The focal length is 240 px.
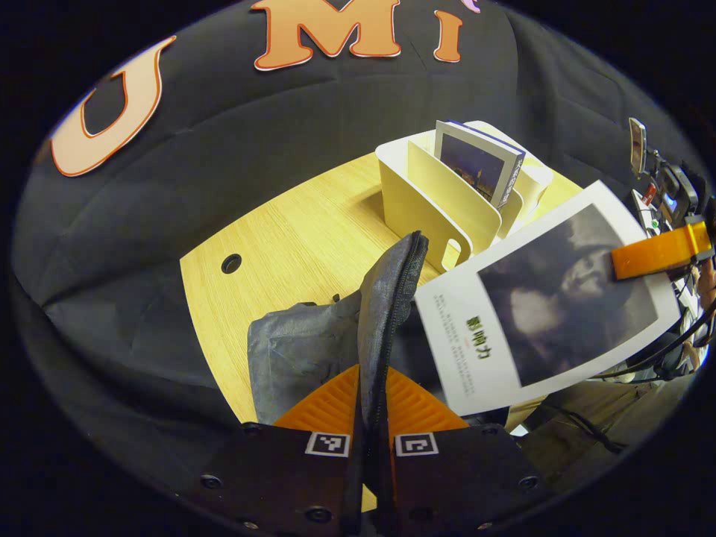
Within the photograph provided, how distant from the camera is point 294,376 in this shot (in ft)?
1.033

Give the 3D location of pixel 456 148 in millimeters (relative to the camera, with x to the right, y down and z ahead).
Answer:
(177, -249, 357)

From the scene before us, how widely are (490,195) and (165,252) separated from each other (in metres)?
0.758

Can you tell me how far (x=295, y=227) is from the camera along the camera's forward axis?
544mm

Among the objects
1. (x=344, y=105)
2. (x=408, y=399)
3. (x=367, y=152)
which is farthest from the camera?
(x=367, y=152)

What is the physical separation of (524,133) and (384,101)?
0.634 meters

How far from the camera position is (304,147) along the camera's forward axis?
535mm

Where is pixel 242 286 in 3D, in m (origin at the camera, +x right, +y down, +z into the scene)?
(-0.246, 0.041, 0.465)

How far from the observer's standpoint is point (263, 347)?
34.6 cm

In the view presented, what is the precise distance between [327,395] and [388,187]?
389 mm

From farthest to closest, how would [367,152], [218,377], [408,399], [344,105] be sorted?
[367,152] > [344,105] > [218,377] > [408,399]

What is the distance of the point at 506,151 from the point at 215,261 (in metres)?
0.653

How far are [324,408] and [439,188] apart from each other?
0.438 m

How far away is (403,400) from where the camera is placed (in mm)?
95

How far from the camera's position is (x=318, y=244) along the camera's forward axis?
50.7 cm

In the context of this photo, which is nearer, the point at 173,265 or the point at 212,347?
the point at 212,347

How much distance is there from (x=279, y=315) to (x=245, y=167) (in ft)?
1.308

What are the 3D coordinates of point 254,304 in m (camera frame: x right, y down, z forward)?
(-0.205, 0.080, 0.437)

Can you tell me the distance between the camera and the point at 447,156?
391 mm

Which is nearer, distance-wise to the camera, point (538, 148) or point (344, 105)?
point (344, 105)

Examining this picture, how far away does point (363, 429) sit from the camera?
0.244ft

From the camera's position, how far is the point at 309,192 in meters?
0.612

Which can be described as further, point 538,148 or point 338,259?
point 538,148
